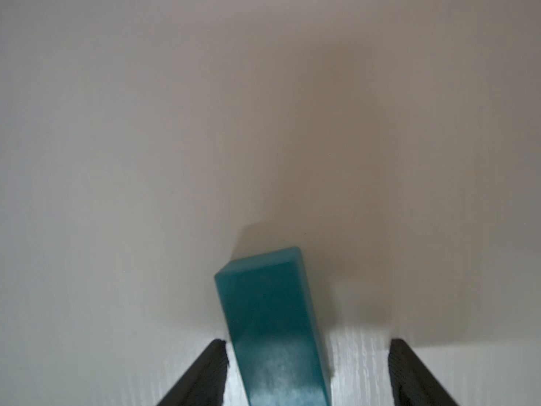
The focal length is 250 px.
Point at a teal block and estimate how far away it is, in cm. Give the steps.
Position in the image: (263, 285)
Endpoints: (234, 350), (318, 331)
Size in the image = √((318 - 234)² + (350 - 331)²) = 86 px
Physical size ≈ 3.0 cm
Distance = focal length · physical size / size in the image = 250 · 3.0 / 86 = 8.7 cm
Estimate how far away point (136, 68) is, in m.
0.10
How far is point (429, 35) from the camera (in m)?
0.09
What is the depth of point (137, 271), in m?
0.10
